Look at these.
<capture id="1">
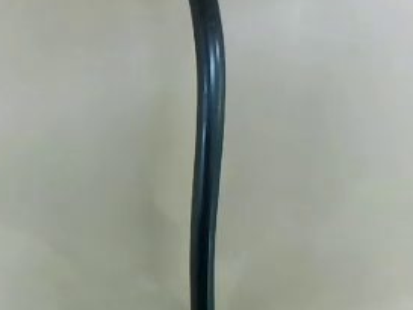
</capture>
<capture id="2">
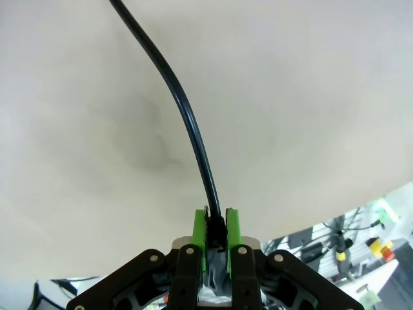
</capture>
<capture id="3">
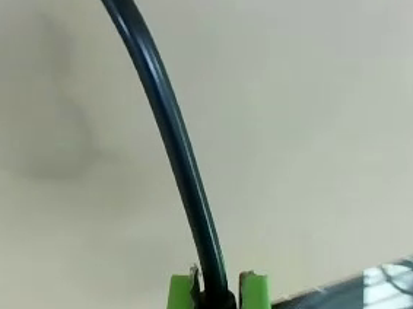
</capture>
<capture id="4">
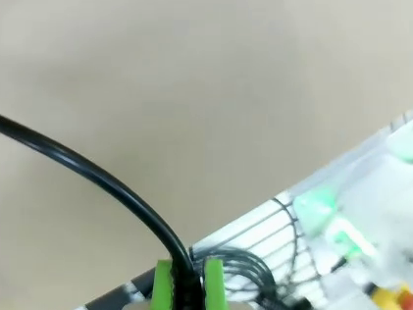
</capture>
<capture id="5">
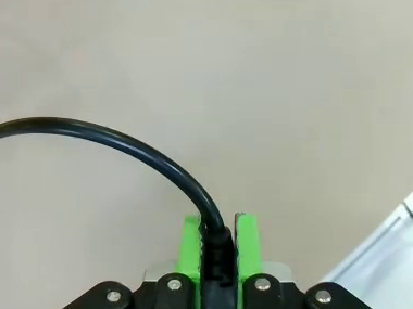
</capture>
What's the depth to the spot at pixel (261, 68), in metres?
0.318
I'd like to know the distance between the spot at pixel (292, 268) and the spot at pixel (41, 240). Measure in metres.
0.221
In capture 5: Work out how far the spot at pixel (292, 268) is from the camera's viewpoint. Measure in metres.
0.337
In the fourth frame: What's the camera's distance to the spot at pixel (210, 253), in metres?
0.467
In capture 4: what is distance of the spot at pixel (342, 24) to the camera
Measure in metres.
0.236
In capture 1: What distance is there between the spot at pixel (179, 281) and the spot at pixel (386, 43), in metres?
0.101
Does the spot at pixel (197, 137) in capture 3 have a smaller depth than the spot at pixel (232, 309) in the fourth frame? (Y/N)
N
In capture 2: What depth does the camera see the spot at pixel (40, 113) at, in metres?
0.177
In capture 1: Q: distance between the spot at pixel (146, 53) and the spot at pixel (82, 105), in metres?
0.024
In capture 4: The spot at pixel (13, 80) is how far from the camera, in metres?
0.191
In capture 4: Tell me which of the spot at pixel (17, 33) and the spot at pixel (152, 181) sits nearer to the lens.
spot at pixel (17, 33)
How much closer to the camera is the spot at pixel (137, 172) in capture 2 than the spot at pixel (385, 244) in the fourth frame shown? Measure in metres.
0.175
